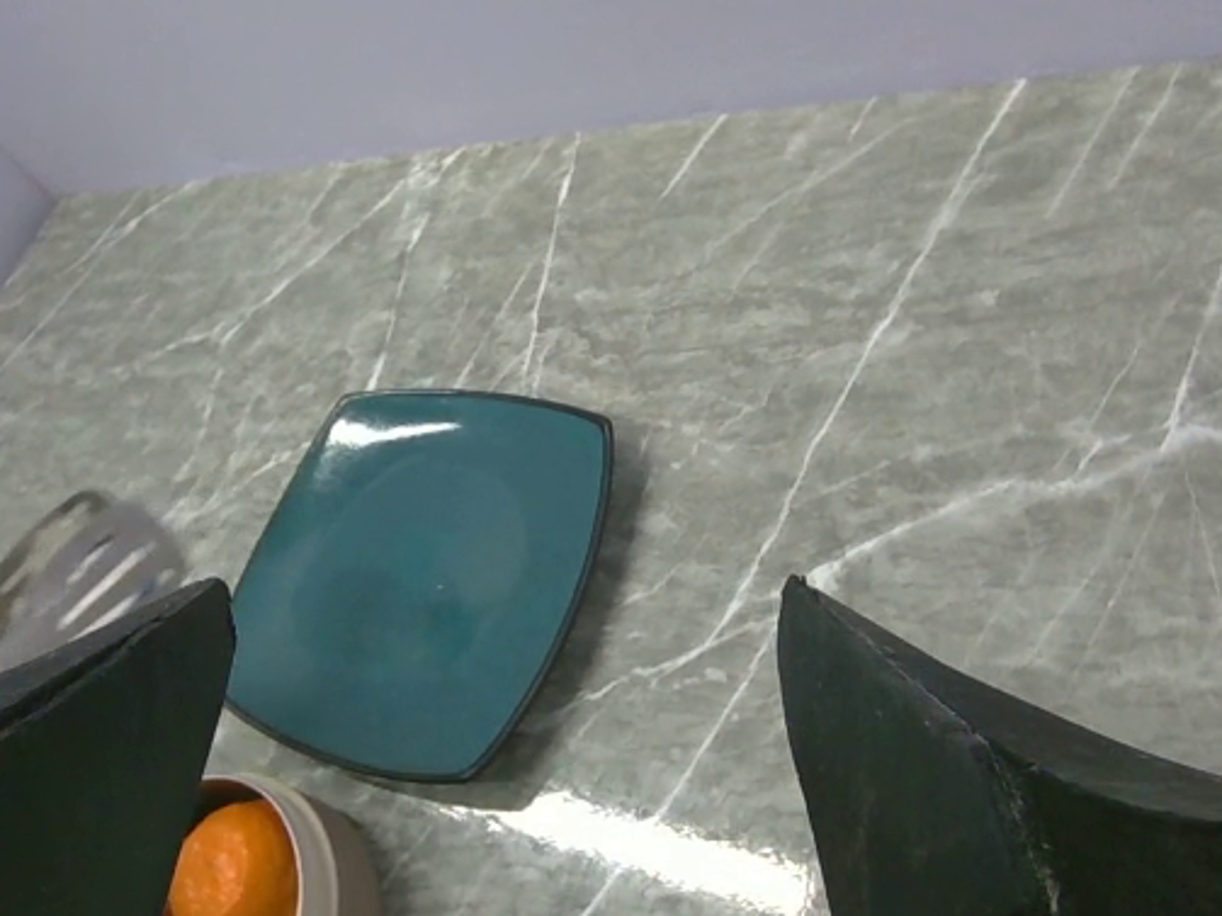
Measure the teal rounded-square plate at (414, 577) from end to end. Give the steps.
True size: about 18.6 cm
Endpoints: (343, 766), (483, 393)
Size in the image = sqrt((483 - 343)^2 + (766 - 393)^2) = 398 px
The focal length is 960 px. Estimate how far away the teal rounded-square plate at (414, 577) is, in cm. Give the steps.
Depth = focal length * true size / size in the image = 960 * 18.6 / 398 = 44.9 cm
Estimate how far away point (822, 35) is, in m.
0.47
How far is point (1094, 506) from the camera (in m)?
0.34
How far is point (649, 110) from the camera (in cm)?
55.1
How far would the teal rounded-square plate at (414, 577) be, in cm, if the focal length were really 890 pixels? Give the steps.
Depth = focal length * true size / size in the image = 890 * 18.6 / 398 = 41.6 cm
